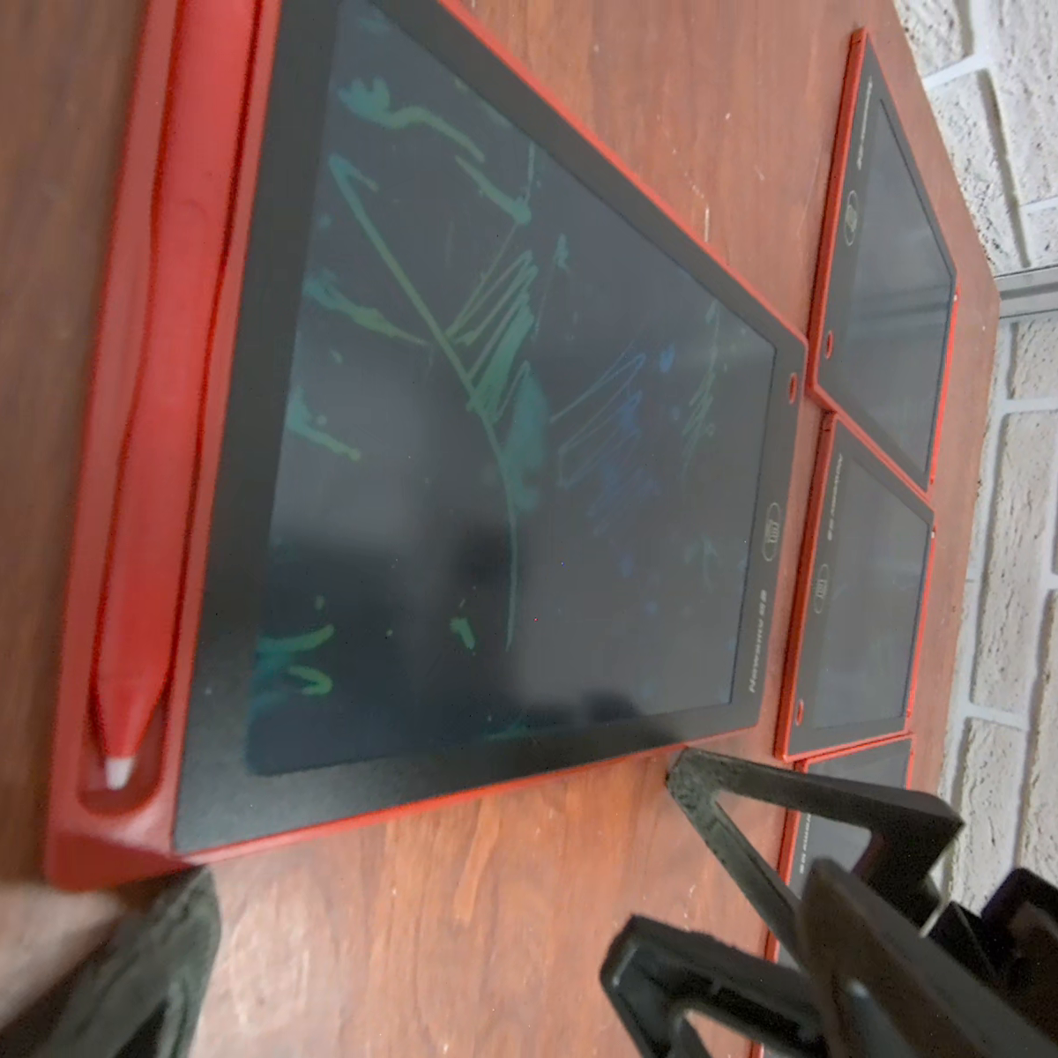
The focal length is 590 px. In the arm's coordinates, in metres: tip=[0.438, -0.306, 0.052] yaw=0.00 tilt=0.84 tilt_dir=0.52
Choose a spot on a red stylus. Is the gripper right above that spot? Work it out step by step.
Red stylus: pixel (144, 548)
Where the gripper would land: (418, 812)
Gap right in the image ≈ -0.044 m
Gap up in the image ≈ 0.052 m
Image right, in the arm's axes = (cos(yaw), sin(yaw)) = (cos(0.00), sin(0.00)) = (1.000, 0.000)
Image up, in the arm's axes = (-sin(yaw), cos(yaw)) = (0.000, 1.000)
Move = gap right · image right + gap up · image up = -0.044 · (1.000, 0.000) + 0.052 · (0.000, 1.000) = (-0.044, 0.052) m
New position = tip + move = (0.438, -0.306) + (-0.044, 0.052) = (0.394, -0.254) m
Length of the move = √((-0.044)² + 0.052²) = 0.068 m
Lined up (within 0.02 m)? 0.068 ≥ 0.02, so no
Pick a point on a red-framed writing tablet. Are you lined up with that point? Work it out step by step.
Red-framed writing tablet: pixel (504, 411)
Where the gripper would land: (418, 812)
Gap right in the image ≈ 0.022 m
Gap up in the image ≈ 0.074 m
Image right, in the arm's axes = (cos(yaw), sin(yaw)) = (cos(0.00), sin(0.00)) = (1.000, 0.000)
Image up, in the arm's axes = (-sin(yaw), cos(yaw)) = (0.000, 1.000)
Move = gap right · image right + gap up · image up = 0.022 · (1.000, 0.000) + 0.074 · (0.000, 1.000) = (0.022, 0.074) m
New position = tip + move = (0.438, -0.306) + (0.022, 0.074) = (0.460, -0.232) m
Length of the move = √(0.022² + 0.074²) = 0.077 m
Lined up (within 0.02 m)? 0.077 ≥ 0.02, so no
